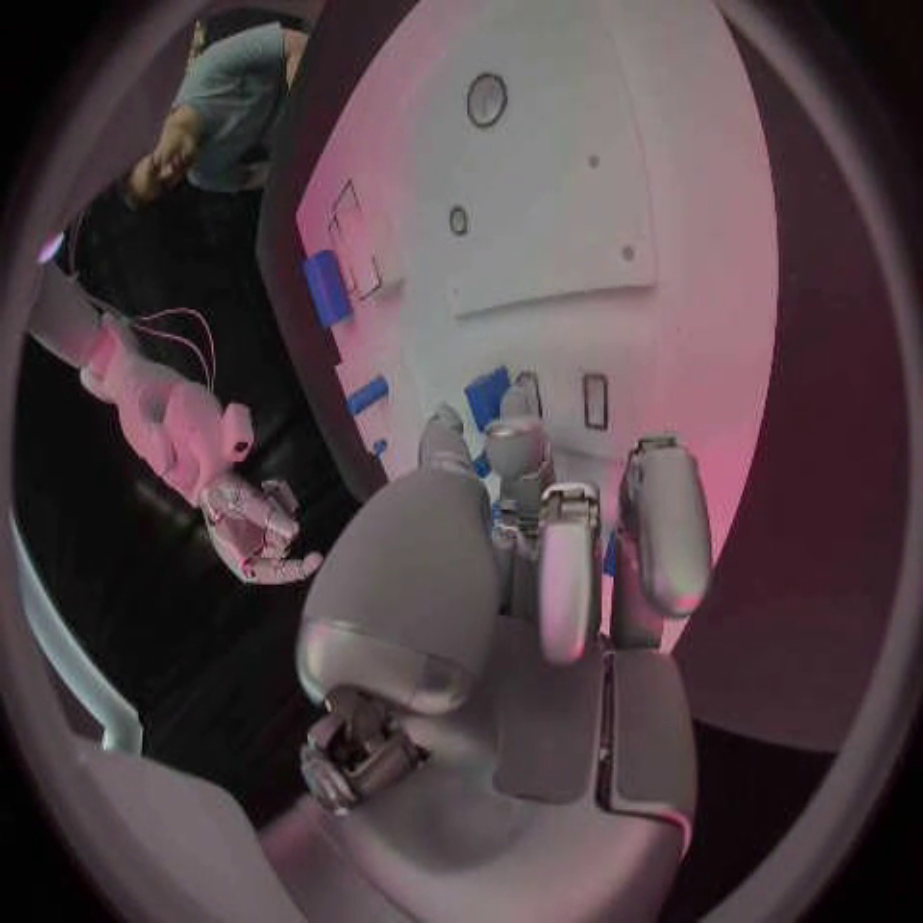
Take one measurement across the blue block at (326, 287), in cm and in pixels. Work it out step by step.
Physical size ≈ 5.7 cm
Opposite edges: (316, 254), (338, 322)
Apparent size = √((338 - 316)² + (322 - 254)²) = 71 px
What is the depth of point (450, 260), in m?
0.129
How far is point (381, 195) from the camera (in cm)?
13.1
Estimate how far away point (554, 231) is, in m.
0.089
